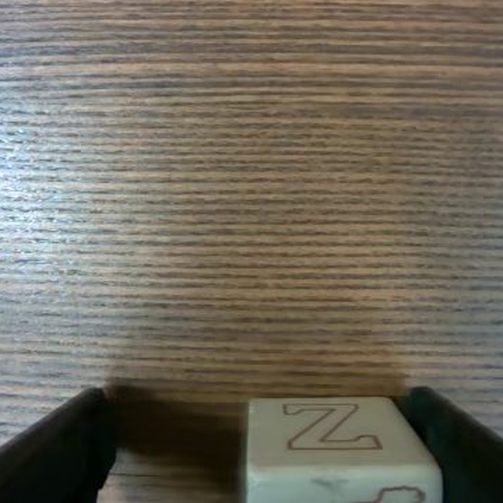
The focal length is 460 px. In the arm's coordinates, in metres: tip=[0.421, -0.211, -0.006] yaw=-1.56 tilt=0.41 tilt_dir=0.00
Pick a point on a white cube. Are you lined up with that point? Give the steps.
White cube: at (336, 447)
Where the gripper would land: (257, 413)
Error right in the picture ≈ 0.013 m
Error up in the picture ≈ 0.002 m
Picture right, in the arm's axes = (cos(yaw), sin(yaw)) = (cos(-1.56), sin(-1.56)) = (0.011, -1.000)
Picture up, in the arm's axes = (-sin(yaw), cos(yaw)) = (1.000, 0.011)
Move = error right * picture right + error up * picture up = 0.013 * (0.011, -1.000) + 0.002 * (1.000, 0.011) = (0.002, -0.013) m
New position = tip + move = (0.421, -0.211) + (0.002, -0.013) = (0.423, -0.224) m
Length of the move = sqrt(0.002^2 + (-0.013)^2) = 0.013 m
Lined up (within 0.02 m)? 0.013 < 0.02, so yes
